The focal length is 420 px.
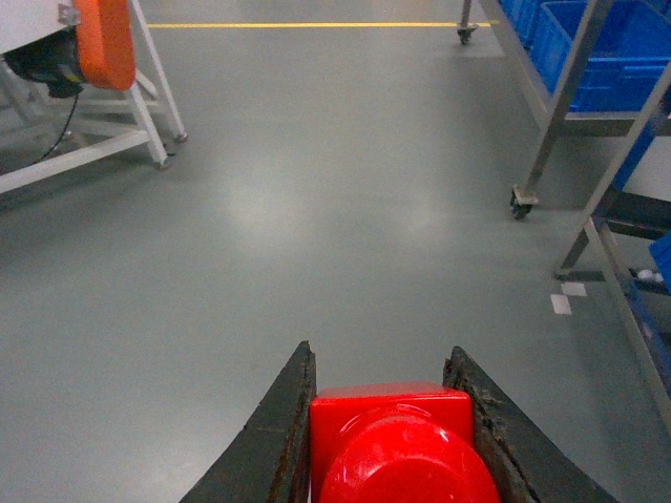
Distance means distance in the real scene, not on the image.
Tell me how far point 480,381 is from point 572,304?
1339 mm

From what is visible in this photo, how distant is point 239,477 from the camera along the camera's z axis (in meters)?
0.061

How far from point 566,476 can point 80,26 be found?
61.50 inches

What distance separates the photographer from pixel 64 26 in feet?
4.022

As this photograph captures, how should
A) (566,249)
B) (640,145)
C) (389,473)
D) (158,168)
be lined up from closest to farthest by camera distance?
(389,473) < (640,145) < (566,249) < (158,168)

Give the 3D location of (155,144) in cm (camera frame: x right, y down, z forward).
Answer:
(-71.0, -42.4, 167.5)

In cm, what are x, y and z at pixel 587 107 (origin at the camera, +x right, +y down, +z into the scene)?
(72.0, -41.2, 119.0)

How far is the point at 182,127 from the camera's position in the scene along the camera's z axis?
188.0 centimetres

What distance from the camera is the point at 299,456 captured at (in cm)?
6.8

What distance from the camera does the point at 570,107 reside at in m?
1.191

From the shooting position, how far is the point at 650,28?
50.87 inches

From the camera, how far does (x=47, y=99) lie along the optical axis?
1.793 m

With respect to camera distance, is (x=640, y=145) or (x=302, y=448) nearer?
(x=302, y=448)

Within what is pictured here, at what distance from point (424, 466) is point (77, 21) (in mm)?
1555

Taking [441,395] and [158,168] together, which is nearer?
[441,395]

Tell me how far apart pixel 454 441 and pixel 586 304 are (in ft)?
4.522

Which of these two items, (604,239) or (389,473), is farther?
(604,239)

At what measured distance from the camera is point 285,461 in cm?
6.4

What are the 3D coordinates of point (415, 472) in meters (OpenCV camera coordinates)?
(0.012, 0.034, 0.063)

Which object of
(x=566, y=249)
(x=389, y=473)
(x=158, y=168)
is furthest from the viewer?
(x=158, y=168)

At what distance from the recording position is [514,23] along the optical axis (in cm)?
163.0

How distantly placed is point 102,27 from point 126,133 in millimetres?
467

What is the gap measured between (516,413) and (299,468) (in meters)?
0.041
